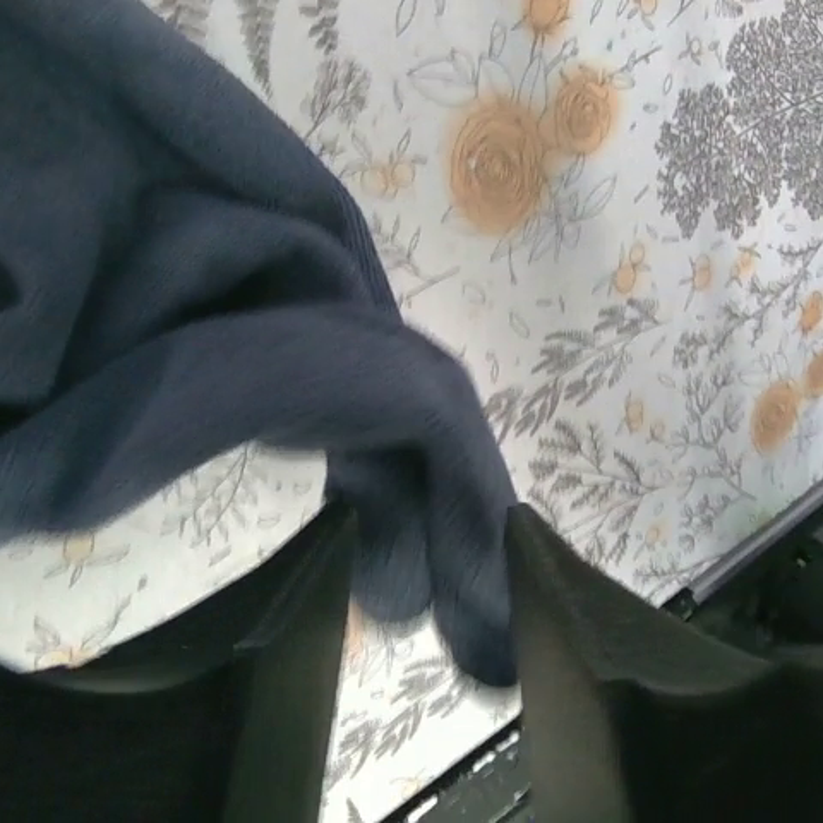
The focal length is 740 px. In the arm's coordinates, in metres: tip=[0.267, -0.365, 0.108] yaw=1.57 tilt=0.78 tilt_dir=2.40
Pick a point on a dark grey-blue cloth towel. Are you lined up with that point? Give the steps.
Dark grey-blue cloth towel: at (132, 318)
Where the gripper would land if lowered straight down: (356, 464)
Offset right in the image ≈ -0.038 m
Offset up in the image ≈ 0.033 m
Image right, in the arm's axes = (cos(yaw), sin(yaw)) = (cos(1.57), sin(1.57)) = (0.001, 1.000)
Image up, in the arm's axes = (-sin(yaw), cos(yaw)) = (-1.000, 0.001)
Move = offset right · image right + offset up · image up = -0.038 · (0.001, 1.000) + 0.033 · (-1.000, 0.001) = (-0.033, -0.038) m
New position = tip + move = (0.267, -0.365) + (-0.033, -0.038) = (0.234, -0.403) m
Length of the move = √((-0.033)² + (-0.038)²) = 0.050 m
Lined up (within 0.02 m)? 0.050 ≥ 0.02, so no
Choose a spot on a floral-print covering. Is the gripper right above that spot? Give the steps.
Floral-print covering: at (678, 184)
Where the gripper would land if lowered straight down: (356, 464)
Offset right in the image ≈ 0.187 m
Offset up in the image ≈ 0.060 m
Image right, in the arm's axes = (cos(yaw), sin(yaw)) = (cos(1.57), sin(1.57)) = (0.001, 1.000)
Image up, in the arm's axes = (-sin(yaw), cos(yaw)) = (-1.000, 0.001)
Move = offset right · image right + offset up · image up = 0.187 · (0.001, 1.000) + 0.060 · (-1.000, 0.001) = (-0.060, 0.187) m
New position = tip + move = (0.267, -0.365) + (-0.060, 0.187) = (0.207, -0.178) m
Length of the move = √((-0.060)² + 0.187²) = 0.196 m
Lined up (within 0.02 m)? 0.196 ≥ 0.02, so no
